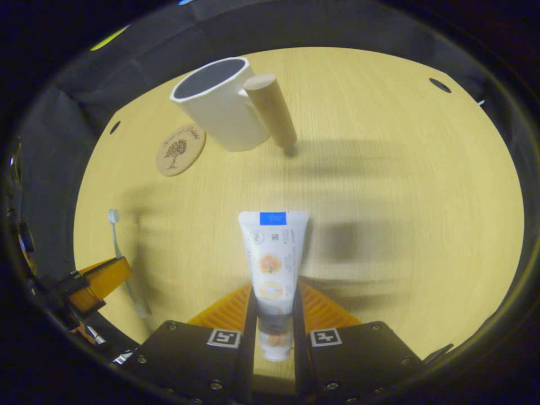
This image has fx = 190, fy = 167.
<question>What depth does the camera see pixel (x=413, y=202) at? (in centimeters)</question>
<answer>12.4 cm or so.</answer>
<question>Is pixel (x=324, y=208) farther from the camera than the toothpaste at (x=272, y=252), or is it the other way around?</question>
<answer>Looks like pixel (x=324, y=208).</answer>
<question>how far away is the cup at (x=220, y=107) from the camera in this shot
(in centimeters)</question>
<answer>The camera is 11.2 cm from the cup at (x=220, y=107).</answer>
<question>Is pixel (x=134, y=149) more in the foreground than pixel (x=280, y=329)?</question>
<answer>no</answer>
